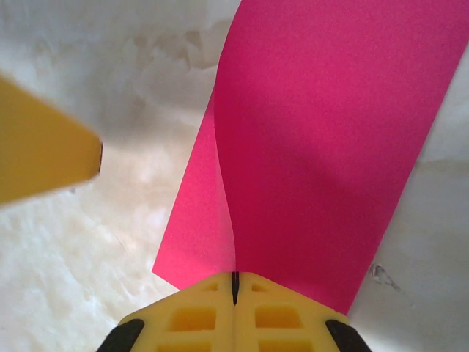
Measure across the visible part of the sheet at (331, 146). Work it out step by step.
Real size ≈ 9.5 cm
Edge pixels: (207, 107), (410, 172)
Size in pixels = √((410 − 207)² + (172 − 107)²) = 213 px
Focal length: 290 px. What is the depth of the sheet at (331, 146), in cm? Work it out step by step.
Depth = focal length × real size ÷ size in pixels = 290 × 9.5 ÷ 213 = 12.9 cm
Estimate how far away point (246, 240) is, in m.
0.13
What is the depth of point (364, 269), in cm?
11.3
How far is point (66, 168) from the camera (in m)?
0.08
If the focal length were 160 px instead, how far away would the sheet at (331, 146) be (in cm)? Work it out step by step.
Depth = focal length × real size ÷ size in pixels = 160 × 9.5 ÷ 213 = 7.1 cm
